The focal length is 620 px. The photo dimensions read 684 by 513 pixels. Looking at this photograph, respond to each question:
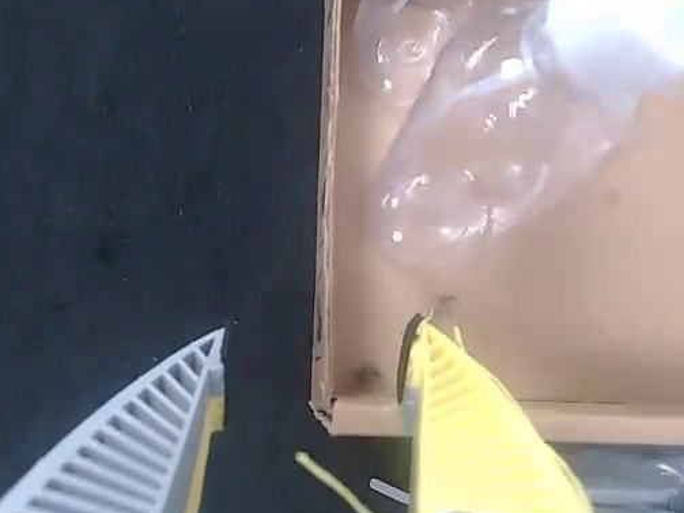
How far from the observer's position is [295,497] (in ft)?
0.606

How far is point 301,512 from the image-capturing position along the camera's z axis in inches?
7.25

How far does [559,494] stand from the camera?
8.8 cm

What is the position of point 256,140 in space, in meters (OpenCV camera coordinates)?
(-0.029, -0.039, 0.207)

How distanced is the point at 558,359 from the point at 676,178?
0.279 feet

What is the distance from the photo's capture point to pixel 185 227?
0.197 metres

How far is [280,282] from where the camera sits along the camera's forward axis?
0.198 meters

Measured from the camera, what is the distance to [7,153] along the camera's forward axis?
0.632 ft

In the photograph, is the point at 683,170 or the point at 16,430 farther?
the point at 683,170

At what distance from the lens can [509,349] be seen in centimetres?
18.3

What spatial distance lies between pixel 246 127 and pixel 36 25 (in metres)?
0.079

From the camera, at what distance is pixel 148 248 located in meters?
0.193

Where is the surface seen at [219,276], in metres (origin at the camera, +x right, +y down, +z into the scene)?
(-0.039, 0.007, 0.195)

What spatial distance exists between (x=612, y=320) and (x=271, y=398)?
0.108 m

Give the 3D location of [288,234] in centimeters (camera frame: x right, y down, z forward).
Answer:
(-1.7, -0.7, 20.2)

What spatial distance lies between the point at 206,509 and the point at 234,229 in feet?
0.282

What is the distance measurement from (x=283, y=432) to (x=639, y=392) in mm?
107

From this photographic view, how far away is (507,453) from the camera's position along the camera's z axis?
96 mm

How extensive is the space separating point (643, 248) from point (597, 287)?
0.071 feet
